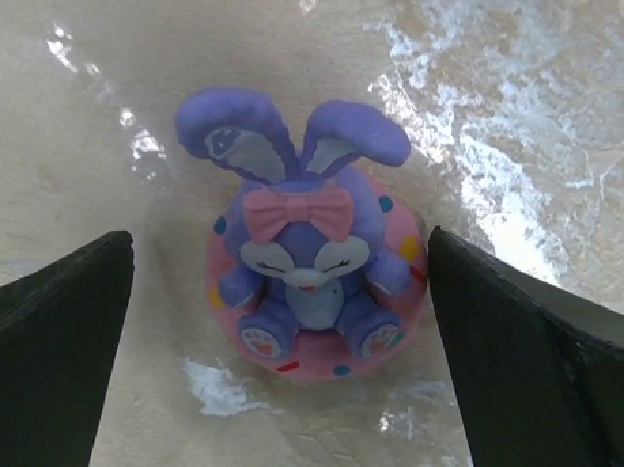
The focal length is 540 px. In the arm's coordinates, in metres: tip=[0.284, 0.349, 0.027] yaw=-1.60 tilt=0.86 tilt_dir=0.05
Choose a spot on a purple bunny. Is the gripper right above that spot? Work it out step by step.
Purple bunny: pixel (303, 220)
Spot straight below the gripper: (277, 242)
Error right in the image ≈ 0.010 m
Error up in the image ≈ 0.010 m
Image right, in the arm's axes = (cos(yaw), sin(yaw)) = (cos(-1.60), sin(-1.60)) = (-0.029, -1.000)
Image up, in the arm's axes = (-sin(yaw), cos(yaw)) = (1.000, -0.029)
Move = error right × image right + error up × image up = 0.010 × (-0.029, -1.000) + 0.010 × (1.000, -0.029) = (0.010, -0.010) m
Goal = tip + move = (0.284, 0.349) + (0.010, -0.010) = (0.294, 0.339) m
Distance to move = √(0.010² + (-0.010)²) = 0.014 m
Lined up (within 0.02 m)? 0.014 < 0.02, so yes
